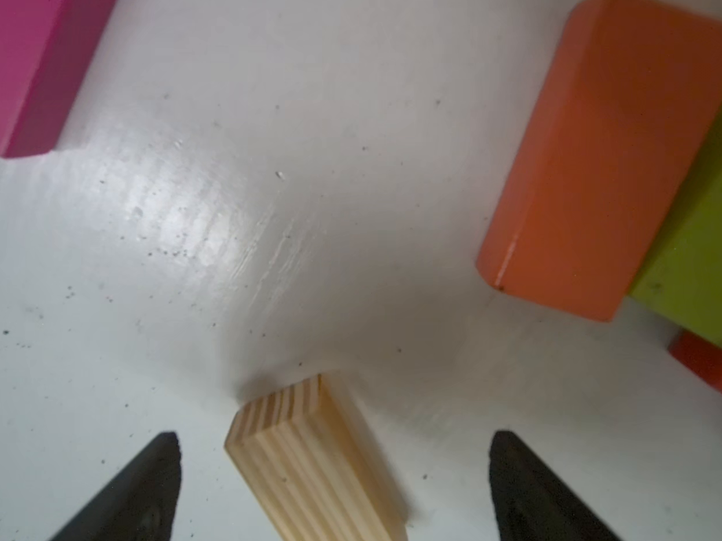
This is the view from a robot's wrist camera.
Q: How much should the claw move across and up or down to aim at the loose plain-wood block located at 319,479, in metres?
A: left 0.004 metres and down 0.018 metres
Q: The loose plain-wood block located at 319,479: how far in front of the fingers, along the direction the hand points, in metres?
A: about 0.007 metres
